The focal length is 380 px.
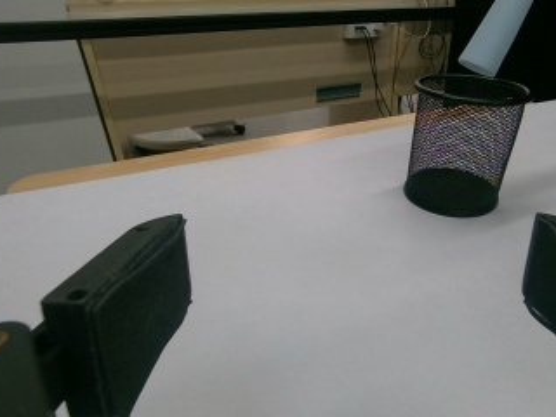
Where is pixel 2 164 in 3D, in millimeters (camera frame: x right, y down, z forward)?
(-843, -137, 1244)

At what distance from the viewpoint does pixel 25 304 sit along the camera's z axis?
0.806 feet

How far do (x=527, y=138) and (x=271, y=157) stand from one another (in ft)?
1.042

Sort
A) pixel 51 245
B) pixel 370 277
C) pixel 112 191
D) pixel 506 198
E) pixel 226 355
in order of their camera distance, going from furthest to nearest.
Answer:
pixel 112 191, pixel 506 198, pixel 51 245, pixel 370 277, pixel 226 355

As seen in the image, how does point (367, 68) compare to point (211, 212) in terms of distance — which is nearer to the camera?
point (211, 212)

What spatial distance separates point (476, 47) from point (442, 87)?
5.0 centimetres

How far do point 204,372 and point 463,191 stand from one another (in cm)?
23.1

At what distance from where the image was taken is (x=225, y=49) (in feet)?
4.391

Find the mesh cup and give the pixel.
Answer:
(466, 143)

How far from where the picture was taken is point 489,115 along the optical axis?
0.257 metres

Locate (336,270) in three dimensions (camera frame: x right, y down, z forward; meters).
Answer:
(0.040, 0.042, 0.253)

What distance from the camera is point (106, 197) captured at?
0.360 meters

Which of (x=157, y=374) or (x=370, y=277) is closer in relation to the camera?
(x=157, y=374)

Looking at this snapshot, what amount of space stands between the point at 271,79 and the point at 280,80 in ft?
0.117

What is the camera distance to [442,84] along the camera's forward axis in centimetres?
31.5

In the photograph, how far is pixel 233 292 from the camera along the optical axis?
0.242 m

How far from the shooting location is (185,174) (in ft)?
1.292

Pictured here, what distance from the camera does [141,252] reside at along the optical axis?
0.076 meters
